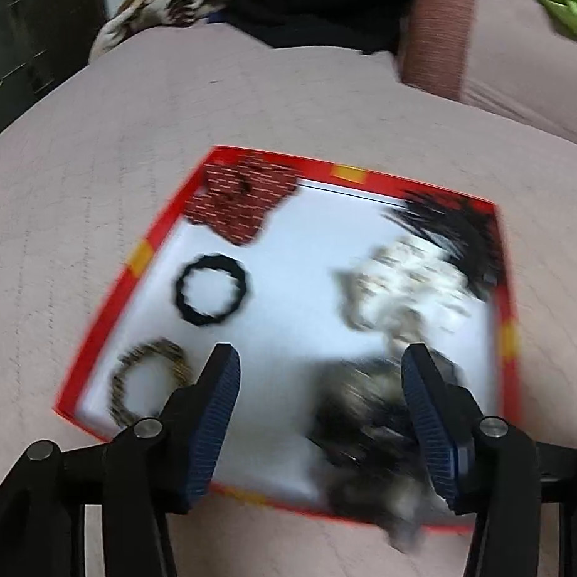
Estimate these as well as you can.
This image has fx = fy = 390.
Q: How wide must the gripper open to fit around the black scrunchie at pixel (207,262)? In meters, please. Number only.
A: 0.054
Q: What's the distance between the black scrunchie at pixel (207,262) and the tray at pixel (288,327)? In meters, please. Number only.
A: 0.078
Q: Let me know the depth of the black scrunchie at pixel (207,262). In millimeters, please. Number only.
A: 273
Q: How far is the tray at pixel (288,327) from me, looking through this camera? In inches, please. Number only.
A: 9.8
